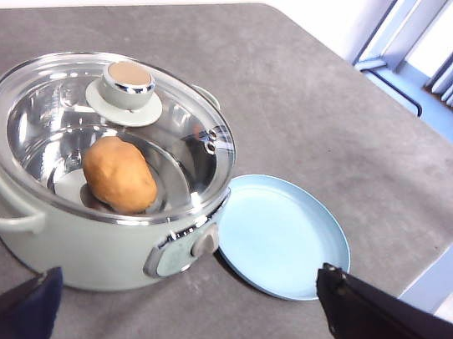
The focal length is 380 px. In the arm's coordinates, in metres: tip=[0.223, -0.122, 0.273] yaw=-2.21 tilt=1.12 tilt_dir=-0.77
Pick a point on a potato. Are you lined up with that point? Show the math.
Potato: at (119, 174)
Spot straight below the gripper: below the picture
Error right in the picture ≈ -0.033 m
Error up in the picture ≈ 0.215 m
Picture right, in the arm's axes = (cos(yaw), sin(yaw)) = (cos(-2.21), sin(-2.21)) = (-0.597, -0.803)
Picture up, in the arm's axes = (-sin(yaw), cos(yaw)) = (0.803, -0.597)
Move = error right · picture right + error up · picture up = -0.033 · (-0.597, -0.803) + 0.215 · (0.803, -0.597) = (0.192, -0.102) m
Goal = tip + move = (0.223, -0.122) + (0.192, -0.102) = (0.415, -0.224) m
Distance to move = √(0.192² + (-0.102)²) = 0.217 m
Lined up (within 0.02 m)? 0.217 ≥ 0.02, so no
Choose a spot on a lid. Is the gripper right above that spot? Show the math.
Lid: at (43, 100)
Spot straight below the gripper: below the picture
Error right in the picture ≈ -0.123 m
Error up in the picture ≈ 0.278 m
Picture right, in the arm's axes = (cos(yaw), sin(yaw)) = (cos(-2.21), sin(-2.21)) = (-0.597, -0.803)
Picture up, in the arm's axes = (-sin(yaw), cos(yaw)) = (0.803, -0.597)
Move = error right · picture right + error up · picture up = -0.123 · (-0.597, -0.803) + 0.278 · (0.803, -0.597) = (0.297, -0.067) m
Goal = tip + move = (0.223, -0.122) + (0.297, -0.067) = (0.520, -0.189) m
Distance to move = √(0.297² + (-0.067)²) = 0.304 m
Lined up (within 0.02 m)? 0.304 ≥ 0.02, so no
